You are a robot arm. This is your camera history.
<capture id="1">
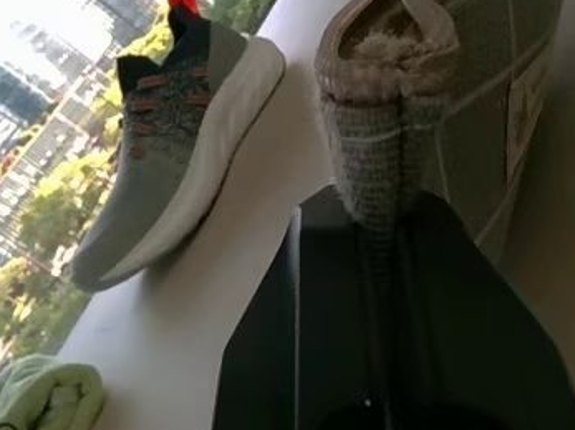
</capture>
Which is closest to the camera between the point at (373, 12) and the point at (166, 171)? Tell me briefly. The point at (373, 12), I think.
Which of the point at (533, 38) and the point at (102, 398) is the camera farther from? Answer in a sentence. The point at (102, 398) is farther.
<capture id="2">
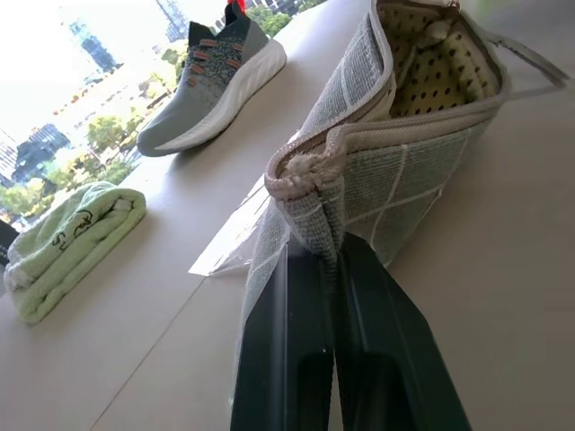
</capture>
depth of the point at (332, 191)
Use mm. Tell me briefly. 71 millimetres.
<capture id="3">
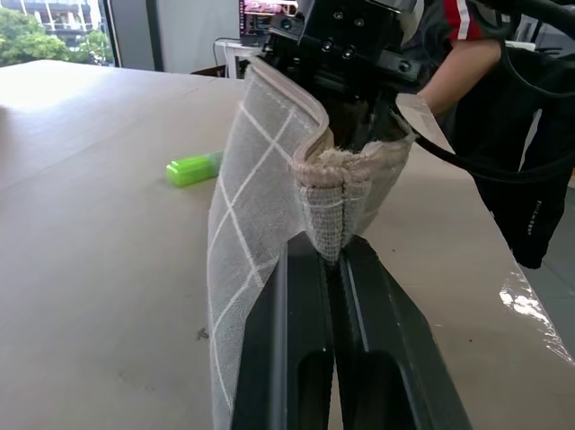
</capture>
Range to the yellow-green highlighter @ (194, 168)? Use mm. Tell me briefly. About 304 millimetres from the camera.
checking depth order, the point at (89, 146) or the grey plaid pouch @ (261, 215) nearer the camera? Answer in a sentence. The grey plaid pouch @ (261, 215) is closest.
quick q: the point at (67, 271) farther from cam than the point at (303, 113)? yes
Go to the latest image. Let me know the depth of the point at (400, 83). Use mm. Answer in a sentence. I'd estimate 153 millimetres.
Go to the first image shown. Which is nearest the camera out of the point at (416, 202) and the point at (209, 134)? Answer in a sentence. The point at (416, 202) is nearer.
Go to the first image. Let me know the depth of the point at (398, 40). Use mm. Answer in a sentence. The point at (398, 40) sits about 81 millimetres away.
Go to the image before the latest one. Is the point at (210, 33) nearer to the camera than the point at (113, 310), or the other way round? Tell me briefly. The point at (113, 310), by the look of it.
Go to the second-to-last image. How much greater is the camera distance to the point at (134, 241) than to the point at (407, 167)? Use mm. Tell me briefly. 266 millimetres more distance.
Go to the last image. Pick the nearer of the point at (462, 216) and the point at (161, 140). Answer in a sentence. The point at (462, 216) is closest.
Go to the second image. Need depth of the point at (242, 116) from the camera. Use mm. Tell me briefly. 468 millimetres from the camera.
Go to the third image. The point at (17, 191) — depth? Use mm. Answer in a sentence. I'd estimate 283 millimetres.
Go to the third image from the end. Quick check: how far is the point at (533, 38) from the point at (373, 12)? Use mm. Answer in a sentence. It comes to 78 millimetres.
